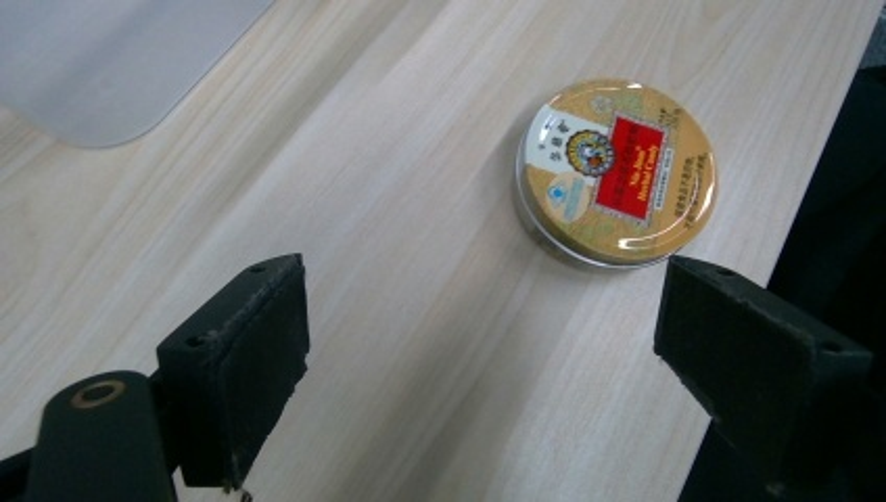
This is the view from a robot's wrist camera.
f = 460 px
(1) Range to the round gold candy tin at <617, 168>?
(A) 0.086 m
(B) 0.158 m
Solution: (B)
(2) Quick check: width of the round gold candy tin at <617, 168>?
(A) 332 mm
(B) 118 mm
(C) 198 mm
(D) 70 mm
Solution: (D)
